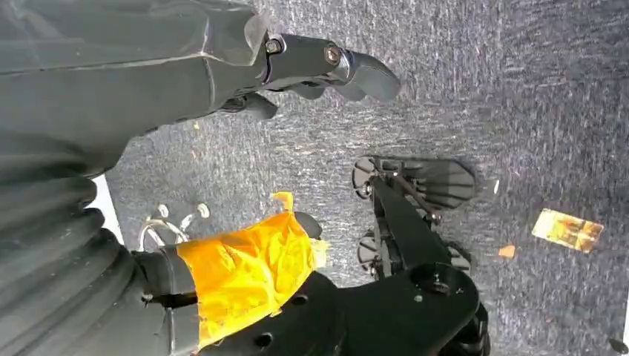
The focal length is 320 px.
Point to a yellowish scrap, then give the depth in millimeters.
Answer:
[567,231], 533 millimeters

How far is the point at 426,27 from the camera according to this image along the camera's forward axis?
551 mm

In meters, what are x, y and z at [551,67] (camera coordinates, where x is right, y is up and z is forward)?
(0.356, 0.172, 0.482)

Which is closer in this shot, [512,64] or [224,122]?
[512,64]

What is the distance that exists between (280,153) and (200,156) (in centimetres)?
28.4

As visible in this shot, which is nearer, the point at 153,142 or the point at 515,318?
the point at 515,318

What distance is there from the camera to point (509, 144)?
53.8 cm

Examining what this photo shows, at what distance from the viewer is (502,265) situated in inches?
23.67

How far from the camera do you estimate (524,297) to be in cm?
59.9

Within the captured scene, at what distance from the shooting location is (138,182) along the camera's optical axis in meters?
1.105

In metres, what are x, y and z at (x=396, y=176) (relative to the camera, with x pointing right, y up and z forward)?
(0.140, 0.006, 0.583)

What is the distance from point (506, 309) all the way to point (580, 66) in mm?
455

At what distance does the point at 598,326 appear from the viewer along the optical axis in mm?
555

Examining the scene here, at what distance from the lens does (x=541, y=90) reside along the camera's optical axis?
1.628ft

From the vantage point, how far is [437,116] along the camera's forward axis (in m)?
0.582

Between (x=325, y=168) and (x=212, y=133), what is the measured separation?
34.9cm

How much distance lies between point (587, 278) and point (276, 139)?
0.666m

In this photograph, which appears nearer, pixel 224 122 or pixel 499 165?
pixel 499 165
